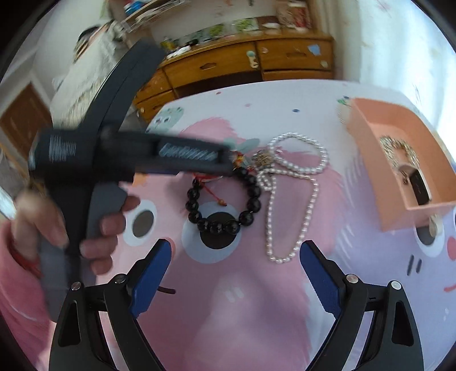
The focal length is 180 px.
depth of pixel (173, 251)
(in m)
0.195 meters.
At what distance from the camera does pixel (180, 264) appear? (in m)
0.184 meters.
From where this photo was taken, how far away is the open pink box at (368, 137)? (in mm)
172 millimeters.
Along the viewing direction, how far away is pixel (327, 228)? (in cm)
16.3 centimeters.
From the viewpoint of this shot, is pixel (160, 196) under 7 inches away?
No.
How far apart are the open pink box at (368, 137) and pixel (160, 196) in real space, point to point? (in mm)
307 millimeters.
